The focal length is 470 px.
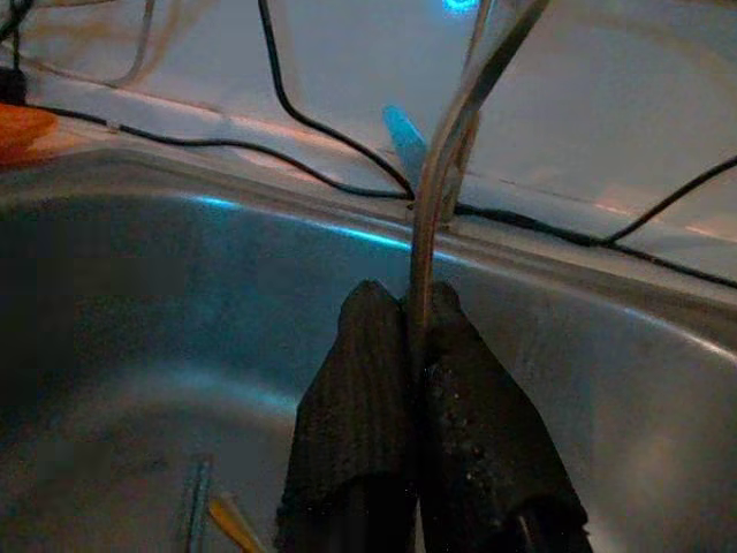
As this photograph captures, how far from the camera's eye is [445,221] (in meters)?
0.358

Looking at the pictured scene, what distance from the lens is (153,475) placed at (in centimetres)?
31.1

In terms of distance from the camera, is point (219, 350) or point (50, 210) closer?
point (50, 210)

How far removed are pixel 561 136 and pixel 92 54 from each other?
1.365 ft

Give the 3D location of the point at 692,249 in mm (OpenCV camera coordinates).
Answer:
(269, -15, 376)

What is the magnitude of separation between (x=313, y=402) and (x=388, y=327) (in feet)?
0.056

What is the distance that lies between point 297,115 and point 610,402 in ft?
0.984

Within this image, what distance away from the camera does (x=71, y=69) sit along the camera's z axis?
41.8 cm

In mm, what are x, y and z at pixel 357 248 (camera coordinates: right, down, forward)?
(-8, -14, 330)

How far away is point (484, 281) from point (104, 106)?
1.223 feet

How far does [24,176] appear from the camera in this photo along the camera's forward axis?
0.289m

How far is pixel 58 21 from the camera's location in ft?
1.301

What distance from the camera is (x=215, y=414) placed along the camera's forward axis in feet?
1.181

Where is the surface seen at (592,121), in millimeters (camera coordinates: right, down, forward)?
(178, -116, 361)

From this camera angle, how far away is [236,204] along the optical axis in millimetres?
333

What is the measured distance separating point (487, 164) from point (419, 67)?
9.7cm

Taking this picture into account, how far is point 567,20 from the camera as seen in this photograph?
336mm

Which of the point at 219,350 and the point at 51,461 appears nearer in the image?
the point at 51,461

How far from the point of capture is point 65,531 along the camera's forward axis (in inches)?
10.57

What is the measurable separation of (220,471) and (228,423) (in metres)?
0.042

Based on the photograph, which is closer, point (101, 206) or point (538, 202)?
point (101, 206)
